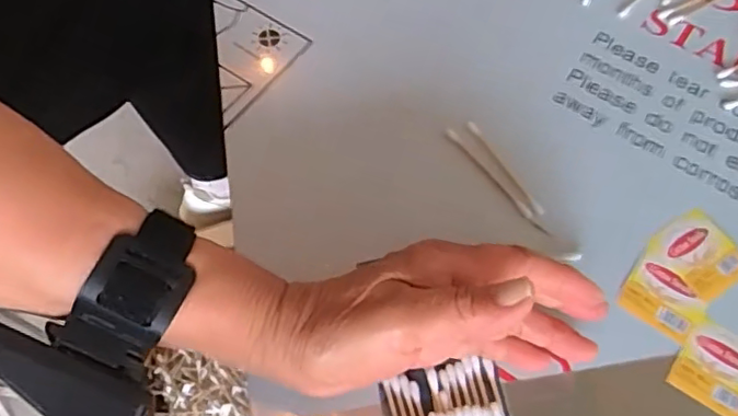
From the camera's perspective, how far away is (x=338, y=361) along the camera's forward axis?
249mm

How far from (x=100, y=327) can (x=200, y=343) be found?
1.59 inches

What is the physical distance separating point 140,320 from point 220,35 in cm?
22.4

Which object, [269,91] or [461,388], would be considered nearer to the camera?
[461,388]

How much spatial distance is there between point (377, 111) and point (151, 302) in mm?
200

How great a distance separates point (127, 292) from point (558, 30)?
0.316m

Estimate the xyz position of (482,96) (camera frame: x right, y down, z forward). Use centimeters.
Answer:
(7.0, -6.9, 39.2)

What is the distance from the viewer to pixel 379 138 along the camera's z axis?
15.15 inches

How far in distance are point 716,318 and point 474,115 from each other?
0.567ft

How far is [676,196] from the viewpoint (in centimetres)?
36.1

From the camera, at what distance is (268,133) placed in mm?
381

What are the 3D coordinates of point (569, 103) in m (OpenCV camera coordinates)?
(0.124, -0.065, 0.389)

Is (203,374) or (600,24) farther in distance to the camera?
(203,374)

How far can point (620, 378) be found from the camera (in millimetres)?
317

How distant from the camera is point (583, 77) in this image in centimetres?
39.6

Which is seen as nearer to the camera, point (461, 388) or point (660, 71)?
point (461, 388)

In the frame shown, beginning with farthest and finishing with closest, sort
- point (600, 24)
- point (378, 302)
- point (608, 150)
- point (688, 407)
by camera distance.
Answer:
point (600, 24)
point (608, 150)
point (688, 407)
point (378, 302)

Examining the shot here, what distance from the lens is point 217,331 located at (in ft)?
0.840

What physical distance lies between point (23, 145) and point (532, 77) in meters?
0.287

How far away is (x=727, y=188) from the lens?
36.3 cm

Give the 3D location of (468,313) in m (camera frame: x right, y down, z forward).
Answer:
(0.039, 0.041, 0.246)

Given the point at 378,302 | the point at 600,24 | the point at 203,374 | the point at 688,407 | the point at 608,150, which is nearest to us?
the point at 378,302

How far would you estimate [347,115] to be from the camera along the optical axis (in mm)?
391
